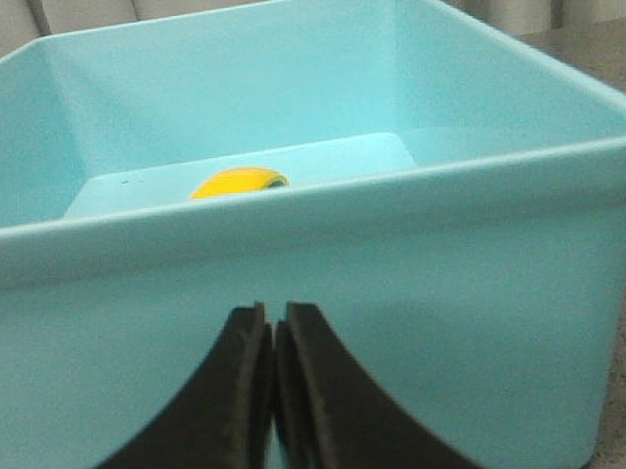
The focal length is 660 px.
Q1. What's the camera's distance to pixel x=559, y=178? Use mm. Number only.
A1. 139

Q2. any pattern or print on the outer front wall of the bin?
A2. No, the front wall looks plain with no print or pattern.

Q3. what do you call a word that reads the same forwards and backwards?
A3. It's called a palindrome.

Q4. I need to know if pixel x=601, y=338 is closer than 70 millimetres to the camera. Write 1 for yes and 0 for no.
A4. 0

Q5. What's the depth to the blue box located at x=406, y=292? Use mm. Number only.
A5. 152

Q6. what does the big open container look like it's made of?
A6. Plastic, by the look of it.

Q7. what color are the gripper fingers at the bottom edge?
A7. They look dark, close to black.

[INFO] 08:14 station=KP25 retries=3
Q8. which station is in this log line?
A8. KP25

